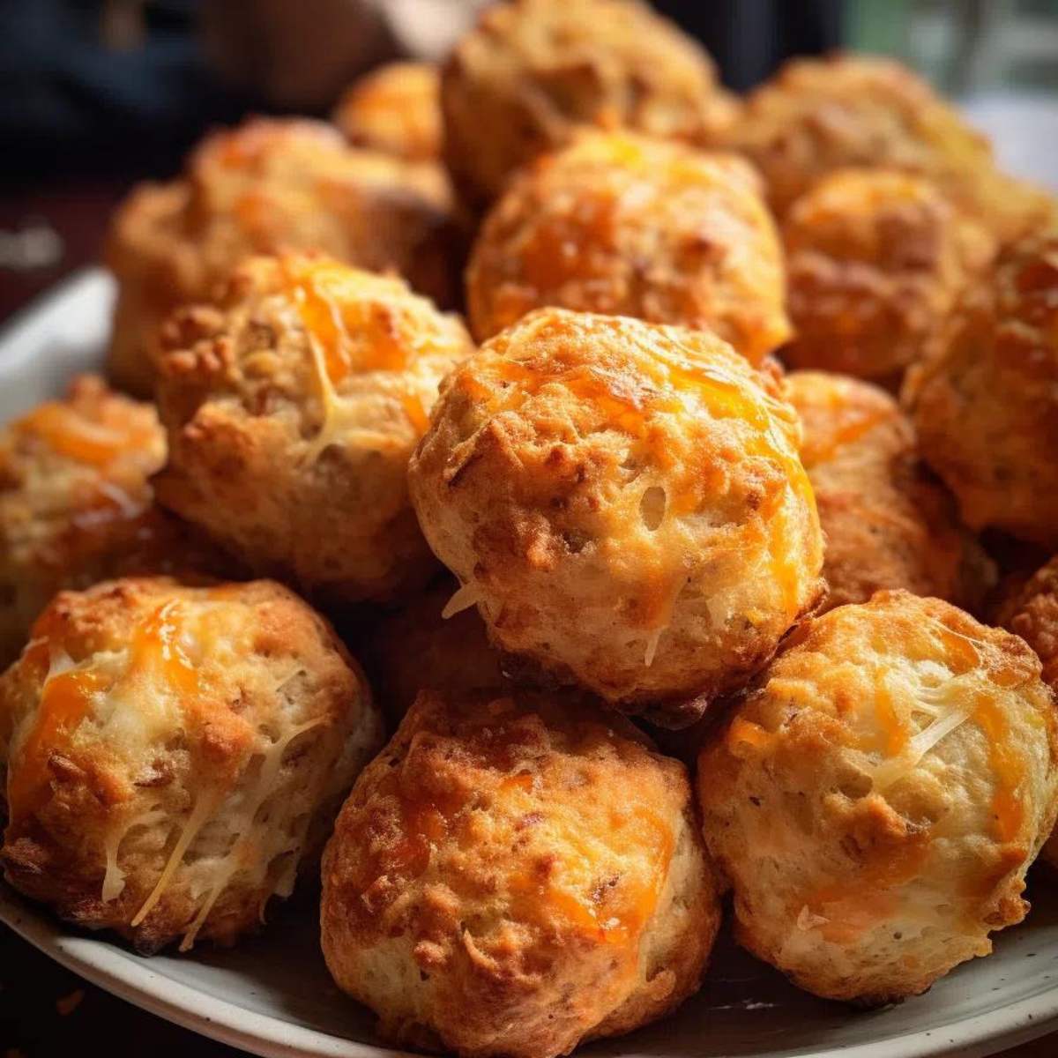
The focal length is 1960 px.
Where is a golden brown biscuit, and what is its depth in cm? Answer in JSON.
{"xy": [621, 506], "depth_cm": 27.1}
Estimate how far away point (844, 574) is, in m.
0.312
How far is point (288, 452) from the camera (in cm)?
30.9
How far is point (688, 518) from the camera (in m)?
0.272
